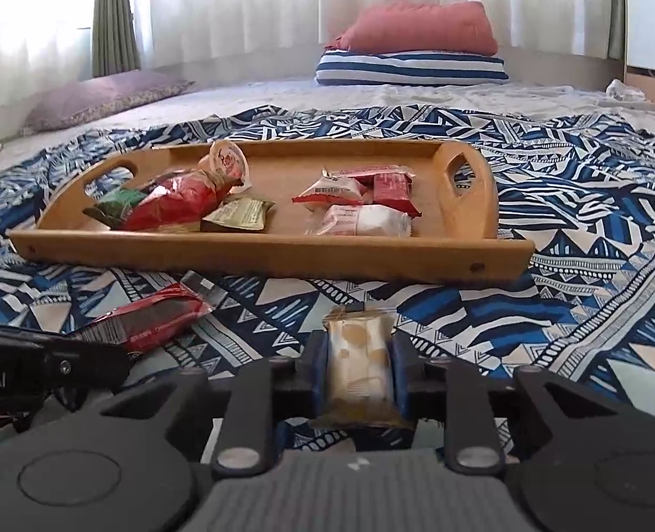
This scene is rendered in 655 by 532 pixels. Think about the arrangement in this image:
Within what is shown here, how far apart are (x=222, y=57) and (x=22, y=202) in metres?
1.571

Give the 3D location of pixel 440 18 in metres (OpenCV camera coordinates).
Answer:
(0.379, -0.852, 1.197)

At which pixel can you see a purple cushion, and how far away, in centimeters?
[101,98], 127.4 centimeters

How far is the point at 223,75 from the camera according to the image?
1.689m

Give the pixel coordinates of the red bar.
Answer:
[156,318]

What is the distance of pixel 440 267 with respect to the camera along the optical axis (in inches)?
8.49

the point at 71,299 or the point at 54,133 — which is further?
the point at 54,133

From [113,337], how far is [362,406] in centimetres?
11.5

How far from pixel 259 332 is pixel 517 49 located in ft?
5.718

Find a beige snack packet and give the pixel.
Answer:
[357, 359]

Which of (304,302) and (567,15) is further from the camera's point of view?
(567,15)

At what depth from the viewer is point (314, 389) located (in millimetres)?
91

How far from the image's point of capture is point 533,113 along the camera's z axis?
760 millimetres

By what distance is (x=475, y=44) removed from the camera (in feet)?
3.882

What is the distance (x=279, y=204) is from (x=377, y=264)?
133mm

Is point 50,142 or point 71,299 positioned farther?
point 50,142

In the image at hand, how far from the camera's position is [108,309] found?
0.213 metres

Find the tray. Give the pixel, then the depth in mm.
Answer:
[277,252], 226 mm

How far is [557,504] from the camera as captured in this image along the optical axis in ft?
0.139

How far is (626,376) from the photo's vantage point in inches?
4.89

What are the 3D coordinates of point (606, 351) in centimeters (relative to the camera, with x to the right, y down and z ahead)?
(11.4, 3.8, 13.9)

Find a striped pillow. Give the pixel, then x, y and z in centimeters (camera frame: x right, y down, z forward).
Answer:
[413,69], at (27.0, -63.4, 120.2)
